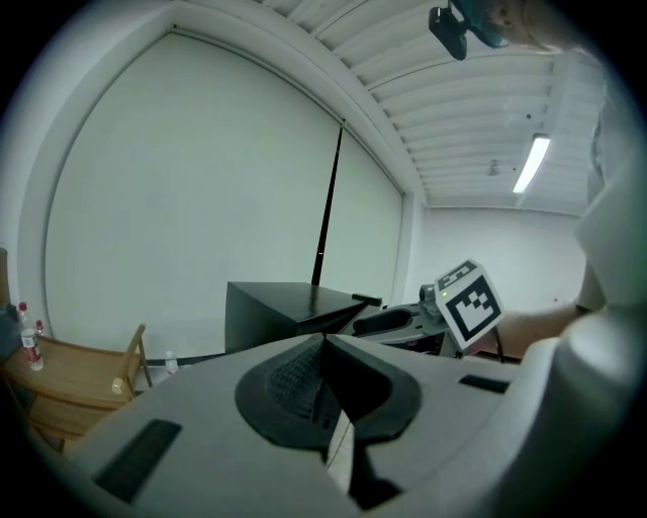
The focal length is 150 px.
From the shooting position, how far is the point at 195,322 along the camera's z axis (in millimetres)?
655

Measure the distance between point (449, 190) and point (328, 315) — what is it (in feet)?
11.881

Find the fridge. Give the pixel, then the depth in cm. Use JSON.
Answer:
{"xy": [272, 309], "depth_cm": 29.7}

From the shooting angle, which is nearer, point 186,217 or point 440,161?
point 186,217

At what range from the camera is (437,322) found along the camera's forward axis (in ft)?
0.482

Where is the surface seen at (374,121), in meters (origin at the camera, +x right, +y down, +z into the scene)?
(0.563, -1.485, 1.264)

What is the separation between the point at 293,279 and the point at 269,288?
0.620 metres

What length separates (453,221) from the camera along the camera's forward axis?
8.746ft

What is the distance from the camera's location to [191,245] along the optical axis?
626 millimetres

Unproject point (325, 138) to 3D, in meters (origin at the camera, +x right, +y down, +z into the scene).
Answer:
(0.025, -1.080, 1.145)

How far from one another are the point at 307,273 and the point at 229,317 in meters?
0.779

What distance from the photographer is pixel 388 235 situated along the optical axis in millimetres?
2142

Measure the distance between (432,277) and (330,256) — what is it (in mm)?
2850

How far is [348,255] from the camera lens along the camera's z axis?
149.0 cm

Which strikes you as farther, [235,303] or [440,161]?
[440,161]

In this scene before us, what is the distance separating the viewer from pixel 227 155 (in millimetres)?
676

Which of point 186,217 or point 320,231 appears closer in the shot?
point 186,217

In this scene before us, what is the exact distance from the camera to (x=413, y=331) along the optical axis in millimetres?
154
